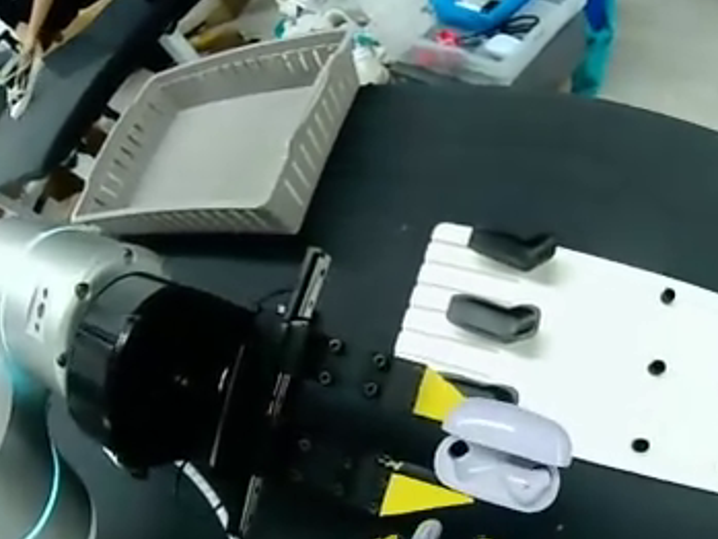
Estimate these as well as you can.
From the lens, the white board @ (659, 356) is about 26.5 cm away.
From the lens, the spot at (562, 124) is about 38.7 cm away.
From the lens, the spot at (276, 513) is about 32.5 cm away.
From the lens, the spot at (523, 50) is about 55.8 cm away.
